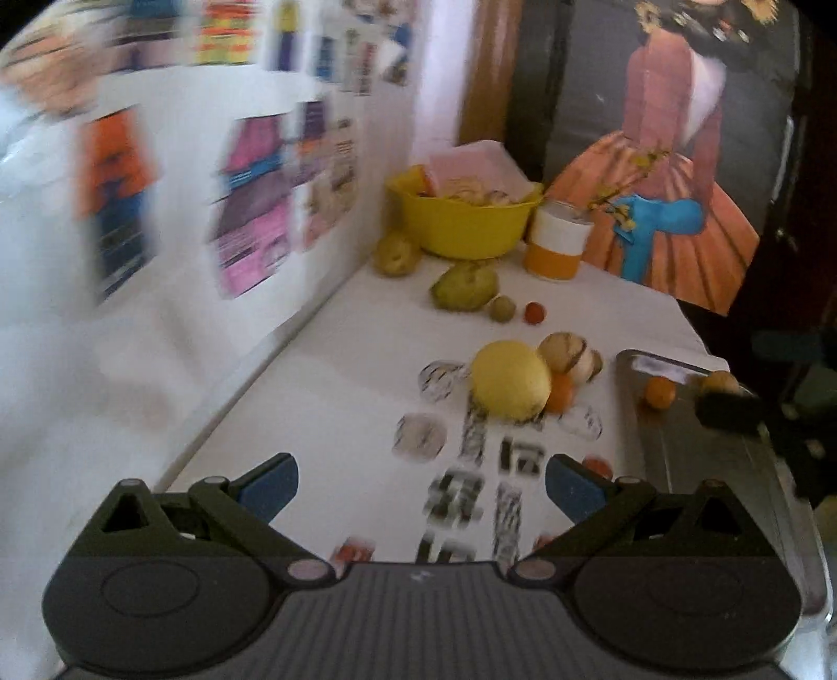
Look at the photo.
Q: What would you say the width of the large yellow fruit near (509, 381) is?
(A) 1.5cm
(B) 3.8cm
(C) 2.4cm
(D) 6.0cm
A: (D) 6.0cm
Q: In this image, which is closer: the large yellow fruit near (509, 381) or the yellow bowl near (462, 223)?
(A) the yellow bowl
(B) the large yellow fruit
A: (B) the large yellow fruit
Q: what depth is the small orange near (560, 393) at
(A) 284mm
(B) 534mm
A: (A) 284mm
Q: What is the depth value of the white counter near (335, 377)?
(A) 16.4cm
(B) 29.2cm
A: (B) 29.2cm
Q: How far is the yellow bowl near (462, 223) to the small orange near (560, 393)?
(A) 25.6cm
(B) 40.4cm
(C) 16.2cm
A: (A) 25.6cm
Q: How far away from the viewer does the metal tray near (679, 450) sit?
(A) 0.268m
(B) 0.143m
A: (A) 0.268m
